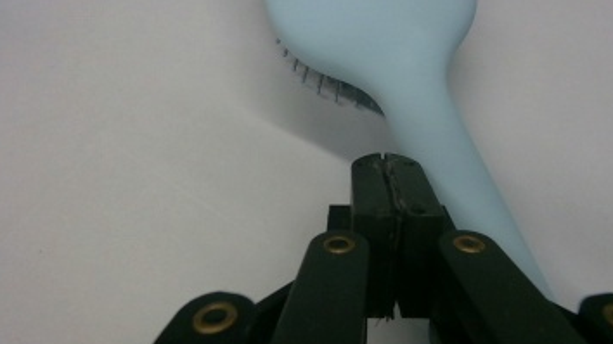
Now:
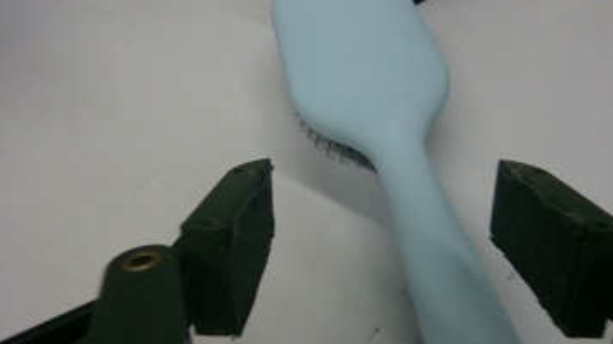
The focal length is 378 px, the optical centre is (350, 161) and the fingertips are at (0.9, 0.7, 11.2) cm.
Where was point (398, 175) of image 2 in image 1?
[411, 118]
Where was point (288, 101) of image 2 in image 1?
[266, 25]
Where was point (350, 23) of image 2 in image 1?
out of view
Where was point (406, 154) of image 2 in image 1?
[421, 93]
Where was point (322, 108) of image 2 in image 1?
[310, 31]
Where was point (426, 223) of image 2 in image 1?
[446, 177]
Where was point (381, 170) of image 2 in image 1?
[389, 112]
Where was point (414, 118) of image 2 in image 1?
[431, 48]
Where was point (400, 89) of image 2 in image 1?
[413, 6]
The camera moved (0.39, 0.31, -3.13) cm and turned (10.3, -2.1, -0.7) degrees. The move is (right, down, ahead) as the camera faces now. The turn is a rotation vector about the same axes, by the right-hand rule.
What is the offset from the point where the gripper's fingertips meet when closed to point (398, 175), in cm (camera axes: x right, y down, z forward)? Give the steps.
Match in image 1: (411, 118)
Lens distortion: small
Without the rotation = (411, 118) rotated by (-10.3, 2.1, 0.7) degrees = (425, 187)
Disparity in x = 425 - 398 = 27 px
Pixels from centre = 425 - 350 = 75 px
Depth = (focal length * move right - pixels from centre * move ahead) / disparity = (378 * 0.39 - 75 * (-3.13)) / 27 = (147.42 - (-234.75)) / 27 = 382.17 / 27 = 14.2 cm
Right of the camera = (x - centre x) * depth / focal length = (398 - 350) * 14.2 / 378 = 1.8 cm
Down from the camera = (y - centre y) * depth / focal length = (175 - 161) * 14.2 / 378 = 0.5 cm
Offset = (right, down, depth) - fingertips = (1.8, 0.5, 14.2) - (0.9, 0.7, 11.2) = (0.9, -0.2, 3.0) cm
Between the fingers? no
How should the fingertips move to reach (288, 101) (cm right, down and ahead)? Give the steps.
Match in image 1: (266, 25)
Lens distortion: small
Without the rotation = (266, 25) rotated by (-10.3, 2.1, 0.7) degrees = (285, 98)
Disparity in x = 285 - 288 = -3 px, too small to triangulate
Depth ~ 20.3 cm
Right of the camera = (x - centre x) * depth / focal length = (288 - 350) * 20.3 / 378 = -3.3 cm
Down from the camera = (y - centre y) * depth / focal length = (101 - 161) * 20.3 / 378 = -3.2 cm
Offset = (right, down, depth) - fingertips = (-3.3, -3.2, 20.3) - (0.9, 0.7, 11.2) = (-4.2, -3.9, 9.1) cm
Between the fingers? no
